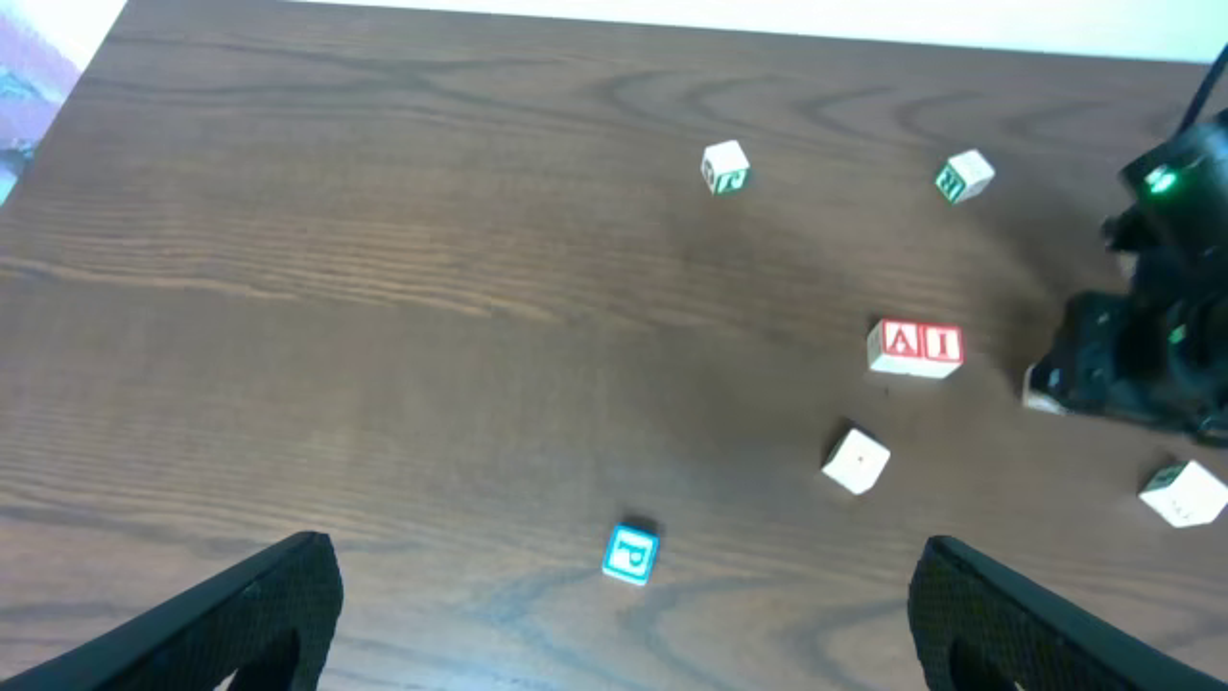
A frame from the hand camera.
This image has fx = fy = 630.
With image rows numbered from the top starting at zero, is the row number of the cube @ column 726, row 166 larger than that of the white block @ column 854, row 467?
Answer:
no
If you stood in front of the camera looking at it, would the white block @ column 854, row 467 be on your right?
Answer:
no
